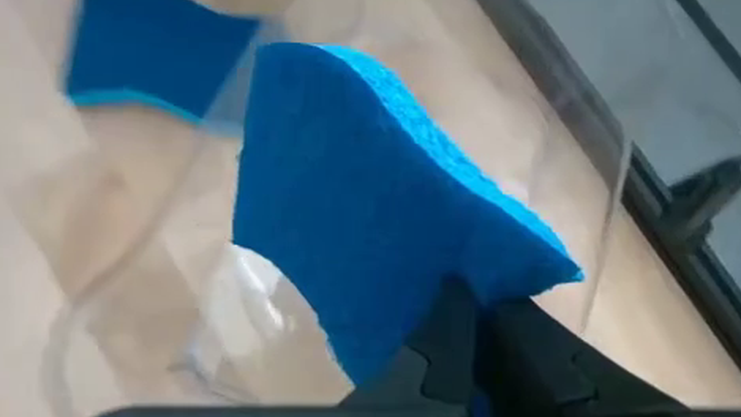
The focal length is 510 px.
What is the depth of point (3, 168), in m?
0.248
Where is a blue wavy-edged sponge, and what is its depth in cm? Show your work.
Location: (158, 46)
Endpoints: (74, 37), (235, 65)
Span in the image = √((235 − 74)² + (65 − 37)²) = 163 px
Physical span ≈ 8.3 cm
Distance from the camera = focal length × physical span ÷ span in the image = 510 × 8.3 ÷ 163 = 26.0 cm
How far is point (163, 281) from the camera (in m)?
0.253
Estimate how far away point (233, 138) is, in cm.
28.0
